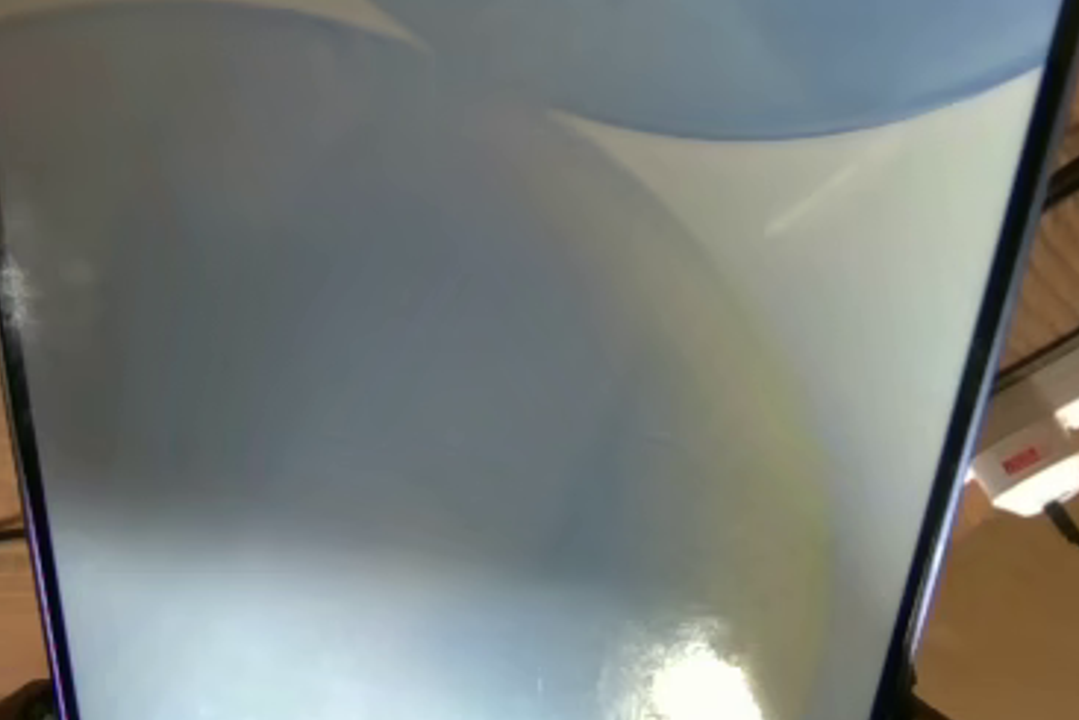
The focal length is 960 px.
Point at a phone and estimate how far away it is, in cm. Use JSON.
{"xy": [513, 166], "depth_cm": 6.9}
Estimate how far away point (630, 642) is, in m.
0.081
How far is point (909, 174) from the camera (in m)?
0.068
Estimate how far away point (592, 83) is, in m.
0.067
